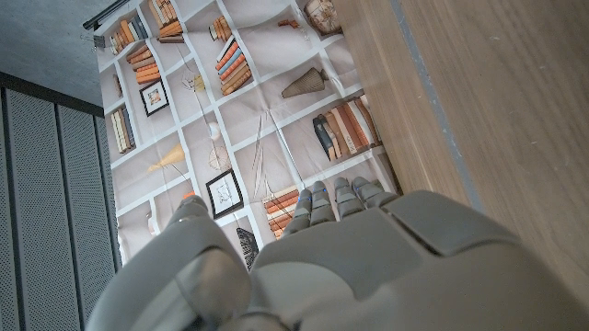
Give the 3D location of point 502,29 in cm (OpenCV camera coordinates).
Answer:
(16.5, -10.1, 15.9)

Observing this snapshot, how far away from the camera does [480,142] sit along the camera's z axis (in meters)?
0.21

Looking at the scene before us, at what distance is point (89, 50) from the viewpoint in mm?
1011

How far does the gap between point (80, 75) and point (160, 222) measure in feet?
3.62

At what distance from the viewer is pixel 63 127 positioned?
3.756 feet

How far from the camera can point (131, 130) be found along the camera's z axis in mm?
712

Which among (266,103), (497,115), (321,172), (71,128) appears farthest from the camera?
(71,128)

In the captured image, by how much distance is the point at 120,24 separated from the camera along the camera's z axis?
790 millimetres

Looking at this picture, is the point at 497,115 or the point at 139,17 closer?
the point at 497,115

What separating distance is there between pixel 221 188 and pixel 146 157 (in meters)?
0.30

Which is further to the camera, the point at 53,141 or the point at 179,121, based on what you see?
the point at 53,141

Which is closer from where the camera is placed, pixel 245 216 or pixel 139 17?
pixel 245 216

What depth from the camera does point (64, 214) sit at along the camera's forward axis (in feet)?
3.39

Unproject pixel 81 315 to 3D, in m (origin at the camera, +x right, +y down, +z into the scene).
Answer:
(-1.001, 0.639, 0.983)

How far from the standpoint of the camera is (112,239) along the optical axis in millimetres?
1197

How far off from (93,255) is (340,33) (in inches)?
59.43

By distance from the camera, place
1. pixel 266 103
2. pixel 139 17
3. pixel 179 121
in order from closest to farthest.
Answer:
pixel 266 103 → pixel 179 121 → pixel 139 17

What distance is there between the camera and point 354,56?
0.53 m

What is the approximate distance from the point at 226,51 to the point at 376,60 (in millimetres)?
473

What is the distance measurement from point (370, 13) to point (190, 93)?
1.831 feet

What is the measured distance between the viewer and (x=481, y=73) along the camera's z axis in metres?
0.19

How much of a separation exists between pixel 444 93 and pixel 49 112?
172.2 cm

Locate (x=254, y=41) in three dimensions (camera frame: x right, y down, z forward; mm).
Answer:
(-110, -367, 633)
